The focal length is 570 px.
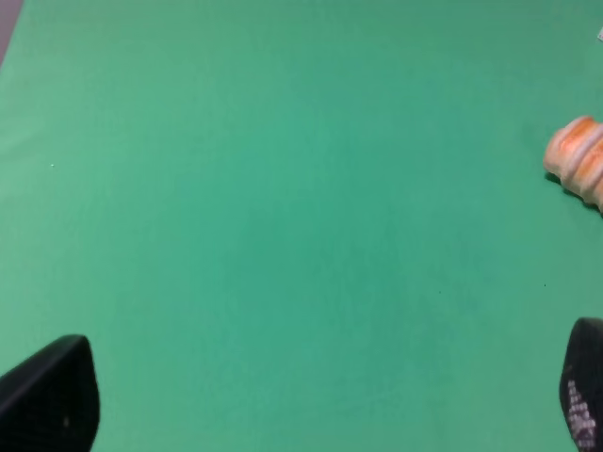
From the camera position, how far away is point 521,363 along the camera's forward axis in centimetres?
35.6

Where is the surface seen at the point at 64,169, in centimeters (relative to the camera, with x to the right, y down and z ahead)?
(-18.1, -4.5, 43.1)

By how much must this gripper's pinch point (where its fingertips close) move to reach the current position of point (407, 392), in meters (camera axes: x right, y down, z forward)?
(0.057, 0.068, 0.222)

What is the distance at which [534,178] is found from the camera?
16.92 inches

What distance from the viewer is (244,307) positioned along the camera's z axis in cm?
37.4

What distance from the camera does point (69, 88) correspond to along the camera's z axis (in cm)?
47.4

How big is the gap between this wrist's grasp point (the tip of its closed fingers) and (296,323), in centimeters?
24.6

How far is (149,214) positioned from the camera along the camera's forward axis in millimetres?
411

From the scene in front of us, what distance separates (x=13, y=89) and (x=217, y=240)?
0.747 ft

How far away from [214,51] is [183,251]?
0.655 ft

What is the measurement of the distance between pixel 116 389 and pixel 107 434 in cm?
2.6

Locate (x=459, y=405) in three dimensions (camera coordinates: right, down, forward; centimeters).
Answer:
(9.1, 10.4, 34.2)

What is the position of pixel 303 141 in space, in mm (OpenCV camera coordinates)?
(-2, -69, 447)

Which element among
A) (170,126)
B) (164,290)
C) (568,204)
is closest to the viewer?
(164,290)

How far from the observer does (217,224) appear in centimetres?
40.7

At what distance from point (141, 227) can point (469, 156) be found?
25.0cm

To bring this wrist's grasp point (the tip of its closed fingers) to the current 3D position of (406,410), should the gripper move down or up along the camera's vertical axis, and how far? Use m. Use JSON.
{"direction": "down", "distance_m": 0.077}

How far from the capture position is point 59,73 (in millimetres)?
483

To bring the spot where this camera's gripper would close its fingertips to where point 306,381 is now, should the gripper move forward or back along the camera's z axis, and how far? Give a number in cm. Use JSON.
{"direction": "forward", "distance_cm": 22.5}

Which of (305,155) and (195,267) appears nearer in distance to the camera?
(195,267)

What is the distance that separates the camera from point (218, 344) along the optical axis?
14.20 inches

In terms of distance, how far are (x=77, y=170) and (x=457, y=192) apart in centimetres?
28.3

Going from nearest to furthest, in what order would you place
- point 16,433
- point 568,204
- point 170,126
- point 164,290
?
point 16,433
point 164,290
point 568,204
point 170,126

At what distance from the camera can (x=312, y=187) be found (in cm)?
42.4

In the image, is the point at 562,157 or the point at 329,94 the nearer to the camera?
the point at 562,157

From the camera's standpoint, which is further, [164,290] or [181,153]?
[181,153]

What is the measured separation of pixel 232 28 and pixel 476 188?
0.260 meters
